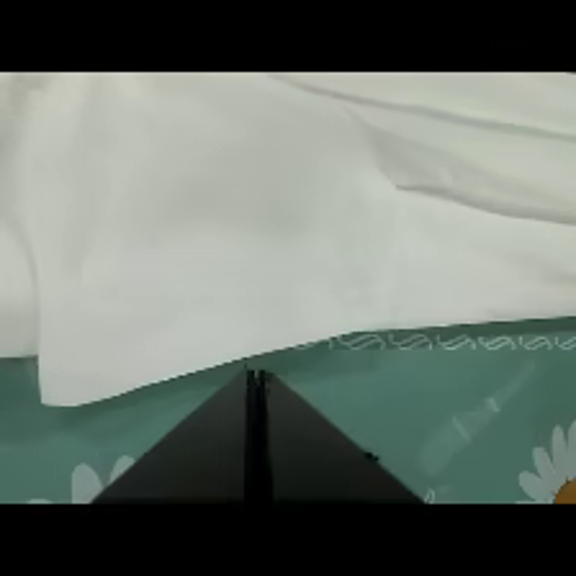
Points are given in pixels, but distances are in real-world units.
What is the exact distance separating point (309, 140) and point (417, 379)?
0.482ft

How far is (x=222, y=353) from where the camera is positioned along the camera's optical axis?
0.963ft

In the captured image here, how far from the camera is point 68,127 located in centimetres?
26.0

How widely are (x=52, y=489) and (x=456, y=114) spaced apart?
11.49 inches

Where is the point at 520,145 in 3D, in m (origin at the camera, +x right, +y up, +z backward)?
(0.157, 0.095, -0.385)

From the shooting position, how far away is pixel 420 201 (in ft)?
1.15

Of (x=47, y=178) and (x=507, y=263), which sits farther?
(x=507, y=263)

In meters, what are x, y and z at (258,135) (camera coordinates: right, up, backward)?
(-0.005, 0.079, -0.300)

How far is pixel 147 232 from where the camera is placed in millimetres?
276

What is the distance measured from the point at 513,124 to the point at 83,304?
0.921ft

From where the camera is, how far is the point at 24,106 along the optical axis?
252 millimetres

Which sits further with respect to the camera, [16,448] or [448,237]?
[448,237]

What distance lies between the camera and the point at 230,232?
0.966 ft

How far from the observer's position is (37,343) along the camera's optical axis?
0.25m

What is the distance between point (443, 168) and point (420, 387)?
4.99 inches

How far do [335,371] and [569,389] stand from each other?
0.621 ft

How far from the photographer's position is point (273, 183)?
30.5cm

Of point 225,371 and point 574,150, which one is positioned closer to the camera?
point 225,371

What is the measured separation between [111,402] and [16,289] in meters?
0.06

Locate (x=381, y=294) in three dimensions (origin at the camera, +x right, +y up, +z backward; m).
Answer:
(0.062, 0.002, -0.339)

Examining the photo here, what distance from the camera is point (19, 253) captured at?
25.0 centimetres
